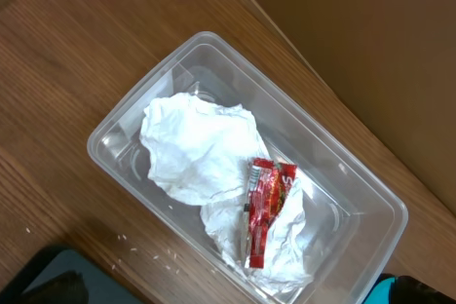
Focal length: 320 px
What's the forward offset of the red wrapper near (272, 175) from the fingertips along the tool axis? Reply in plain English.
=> The along-axis distance from the fingertips to the red wrapper near (272, 175) works out to 29.0cm.
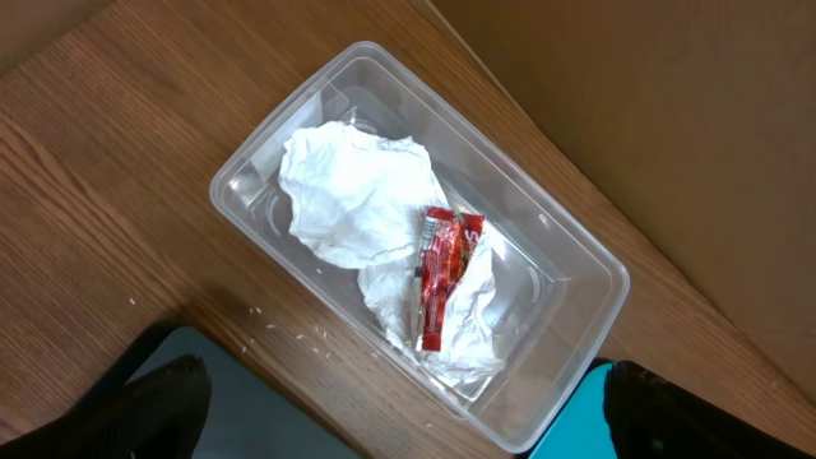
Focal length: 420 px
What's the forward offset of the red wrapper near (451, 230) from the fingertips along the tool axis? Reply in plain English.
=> The along-axis distance from the fingertips to the red wrapper near (451, 230) works out to 28.8cm.
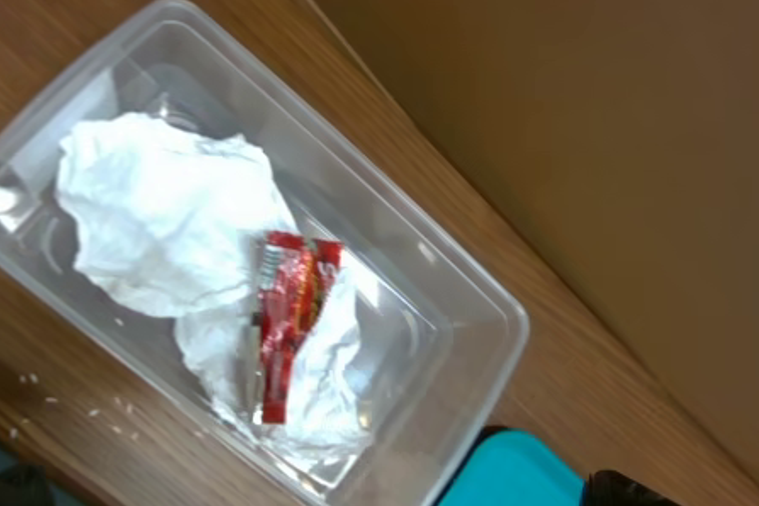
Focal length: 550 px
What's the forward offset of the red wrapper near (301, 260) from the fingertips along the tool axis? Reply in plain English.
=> The along-axis distance from the fingertips to the red wrapper near (301, 260) works out to 30.0cm.
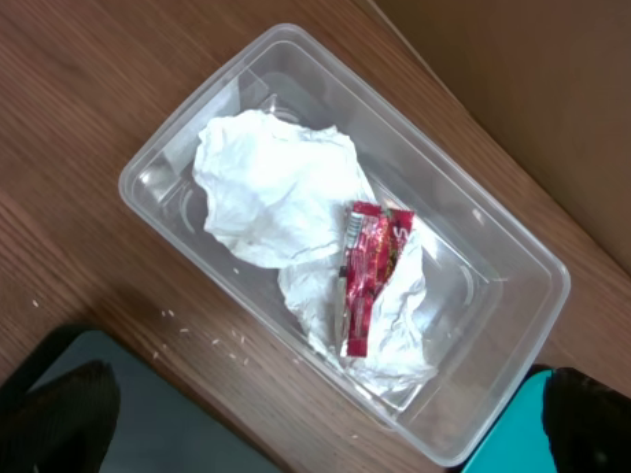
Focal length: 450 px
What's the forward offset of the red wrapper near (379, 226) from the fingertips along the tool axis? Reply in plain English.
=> The along-axis distance from the fingertips to the red wrapper near (379, 226) works out to 29.0cm.
